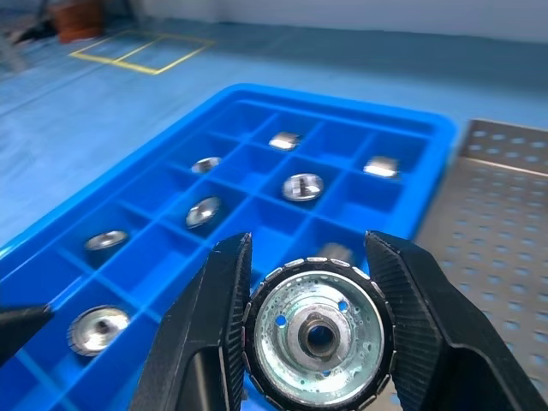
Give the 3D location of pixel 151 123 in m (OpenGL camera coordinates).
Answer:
(-0.177, 0.124, -0.519)

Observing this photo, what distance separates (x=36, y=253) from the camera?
0.255 meters

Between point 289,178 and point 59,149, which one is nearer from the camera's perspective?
point 289,178

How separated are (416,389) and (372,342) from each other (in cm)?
1.2

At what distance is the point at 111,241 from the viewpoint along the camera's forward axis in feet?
0.907

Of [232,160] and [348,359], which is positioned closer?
[348,359]

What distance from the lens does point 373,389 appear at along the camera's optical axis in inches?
2.81

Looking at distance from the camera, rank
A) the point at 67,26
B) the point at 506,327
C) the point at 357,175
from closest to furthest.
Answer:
1. the point at 506,327
2. the point at 357,175
3. the point at 67,26

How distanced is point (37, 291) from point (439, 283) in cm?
29.3

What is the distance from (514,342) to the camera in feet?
0.707

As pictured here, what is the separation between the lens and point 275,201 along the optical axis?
0.882ft

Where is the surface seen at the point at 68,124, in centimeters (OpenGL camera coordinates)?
(-32.8, 13.1, -55.4)

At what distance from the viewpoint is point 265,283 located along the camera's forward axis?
0.080 meters

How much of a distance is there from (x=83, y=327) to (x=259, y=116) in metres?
0.275

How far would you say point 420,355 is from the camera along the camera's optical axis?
6.3 cm

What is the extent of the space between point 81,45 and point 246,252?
3.293 ft

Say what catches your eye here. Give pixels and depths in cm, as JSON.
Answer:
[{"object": "shiny metal roller", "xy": [317, 339], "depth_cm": 7.5}]

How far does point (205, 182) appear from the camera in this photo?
30.4 cm
